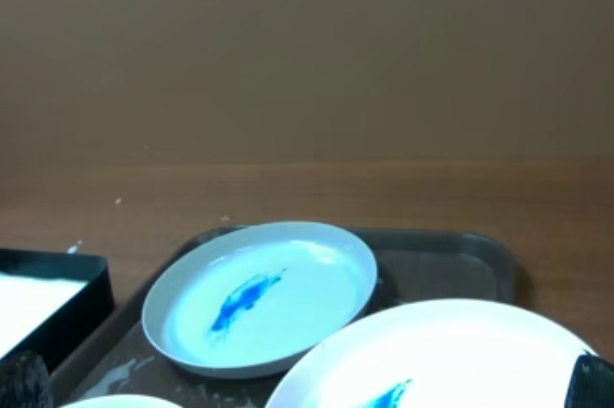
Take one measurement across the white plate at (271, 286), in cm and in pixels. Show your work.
Physical size: about 17.8 cm
Opposite edges: (171, 359), (346, 230)
Apparent size = sqrt((346 - 171)^2 + (359 - 230)^2) = 217 px
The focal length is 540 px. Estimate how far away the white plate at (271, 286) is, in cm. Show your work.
Depth = focal length * physical size / apparent size = 540 * 17.8 / 217 = 44.3 cm
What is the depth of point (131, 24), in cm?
68.5
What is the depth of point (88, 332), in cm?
43.1
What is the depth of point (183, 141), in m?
0.747
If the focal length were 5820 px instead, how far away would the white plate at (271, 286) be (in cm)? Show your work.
Depth = focal length * physical size / apparent size = 5820 * 17.8 / 217 = 477.4 cm
